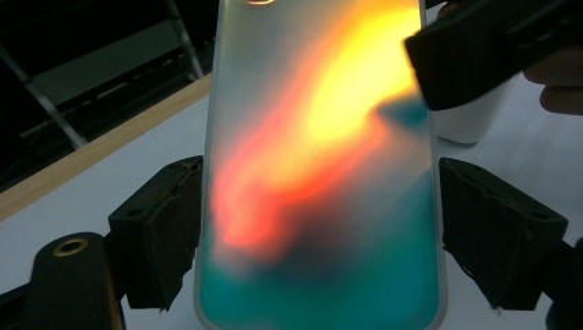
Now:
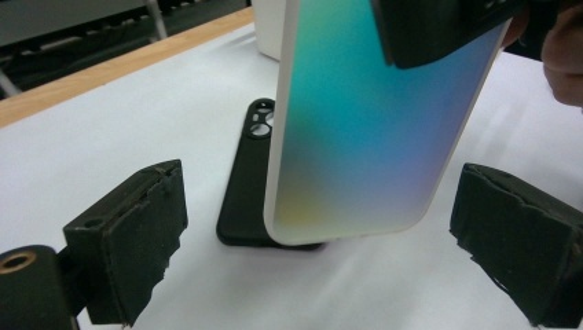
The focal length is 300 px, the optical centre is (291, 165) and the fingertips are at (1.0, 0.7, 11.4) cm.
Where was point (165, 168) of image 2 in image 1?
[174, 259]
